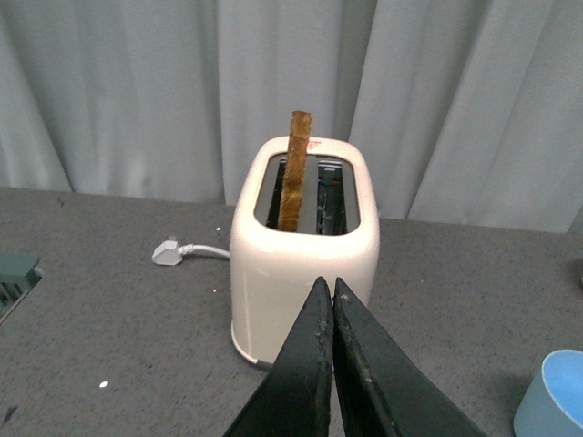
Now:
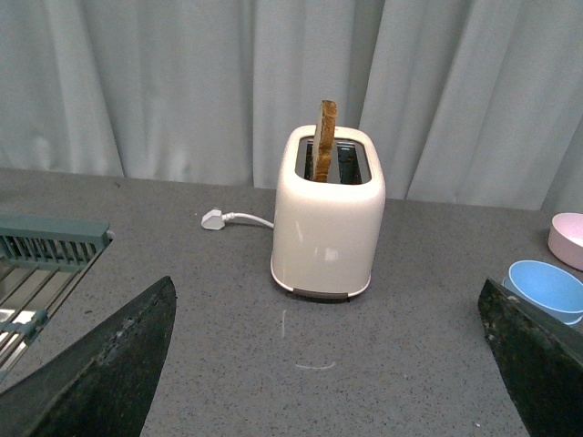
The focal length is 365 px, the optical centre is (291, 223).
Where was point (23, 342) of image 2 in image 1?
out of view
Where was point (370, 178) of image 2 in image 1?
[358, 223]
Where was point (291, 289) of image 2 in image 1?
[255, 360]
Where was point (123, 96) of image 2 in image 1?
[61, 96]
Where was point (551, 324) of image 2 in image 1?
on the gripper
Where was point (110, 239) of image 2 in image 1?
[39, 278]
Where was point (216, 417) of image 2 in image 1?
out of view
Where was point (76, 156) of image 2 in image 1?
[13, 166]
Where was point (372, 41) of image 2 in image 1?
[366, 27]
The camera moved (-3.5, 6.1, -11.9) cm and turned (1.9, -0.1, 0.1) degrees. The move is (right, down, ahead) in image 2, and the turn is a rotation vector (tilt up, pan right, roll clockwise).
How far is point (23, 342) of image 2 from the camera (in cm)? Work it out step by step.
In image 1: out of view, so can't triangulate
Estimated depth ≈ 44.2 cm
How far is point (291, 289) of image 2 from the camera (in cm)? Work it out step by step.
In image 1: (255, 360)
Lens distortion: small
Without the rotation = (255, 360) rotated by (-1.9, 0.1, -0.1) degrees = (255, 374)
Parallax in y = 374 - 289 = 85 px
Pixels from centre = 374 - 223 = 151 px
Depth = (focal length × move down - pixels from centre × move ahead) / parallax = (365 × 6.1 - 151 × (-11.9)) / 85 = (2226.5 - (-1796.9)) / 85 = 4023.4 / 85 = 47.3 cm
